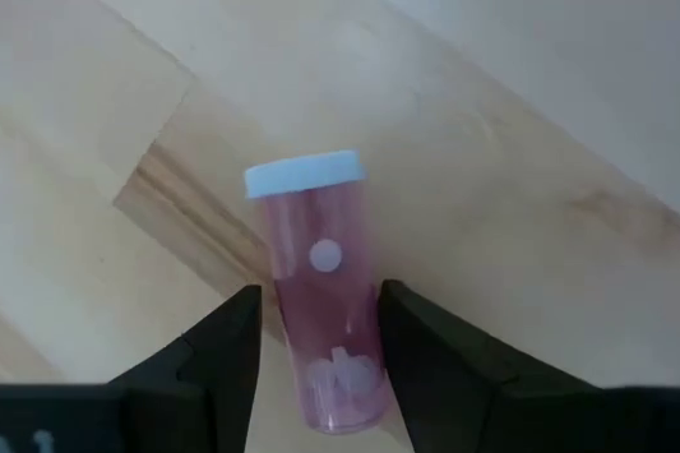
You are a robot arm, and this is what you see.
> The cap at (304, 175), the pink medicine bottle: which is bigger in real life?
pink medicine bottle
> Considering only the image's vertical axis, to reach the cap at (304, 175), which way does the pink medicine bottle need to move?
up
